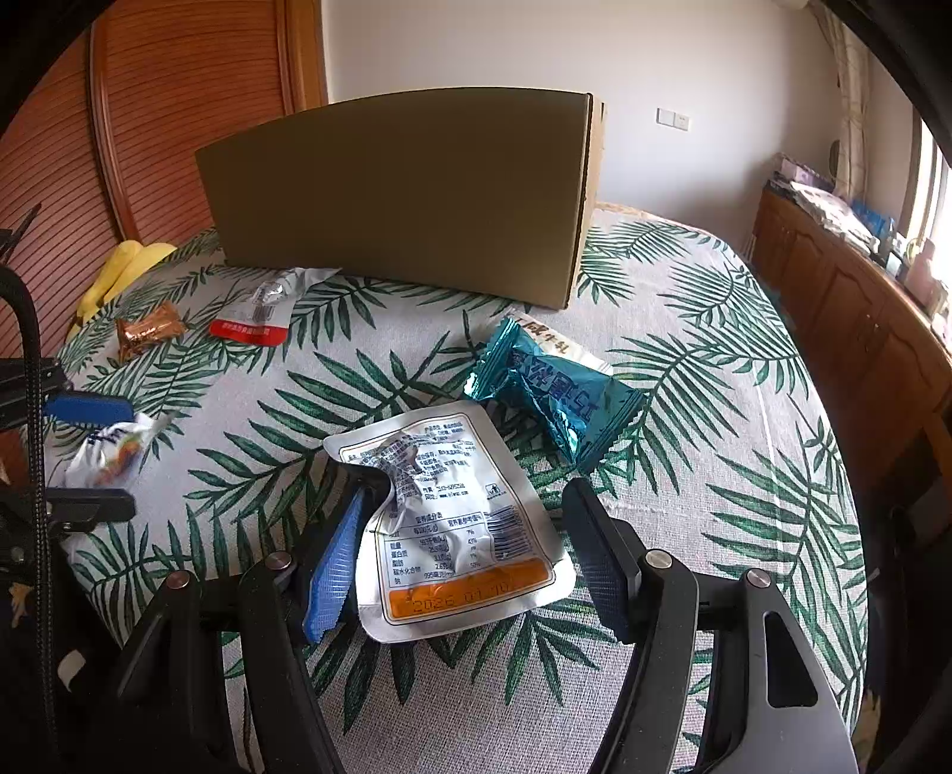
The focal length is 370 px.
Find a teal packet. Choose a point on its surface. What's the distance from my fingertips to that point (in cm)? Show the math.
Where the fingertips would meet: pixel (469, 496), depth ≈ 12.9 cm
Teal packet: pixel (583, 406), depth ≈ 13.1 cm
Forward = object depth − fingertip depth = 13.1 − 12.9 = 0.2 cm
Right of the fingertips ≈ 4.2 cm
Down from the fingertips ≈ -3.2 cm
Total distance = √(forward² + right² + down²) = √(0.2² + 4.2² + (-3.2)²) = 5.3 cm
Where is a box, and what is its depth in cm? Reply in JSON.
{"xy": [464, 189], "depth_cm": 16.6}
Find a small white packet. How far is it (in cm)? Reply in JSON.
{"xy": [464, 546], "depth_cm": 10.1}
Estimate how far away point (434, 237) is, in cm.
19.4
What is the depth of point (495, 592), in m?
0.09
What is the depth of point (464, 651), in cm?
8.6
